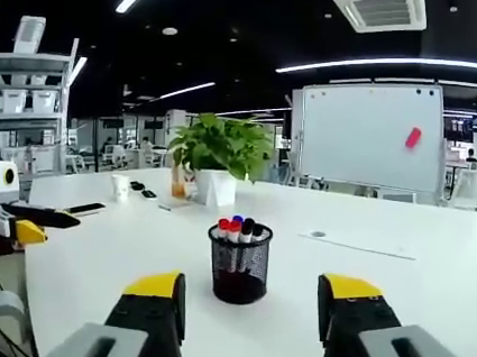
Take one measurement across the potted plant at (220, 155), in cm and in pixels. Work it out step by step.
True size: about 28.5 cm
Edge pixels: (196, 172), (262, 128)
Size in pixels = sqrt((262 - 196)^2 + (172 - 128)^2) = 79 px
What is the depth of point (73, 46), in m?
1.592
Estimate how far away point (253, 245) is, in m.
0.285
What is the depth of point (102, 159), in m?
5.355
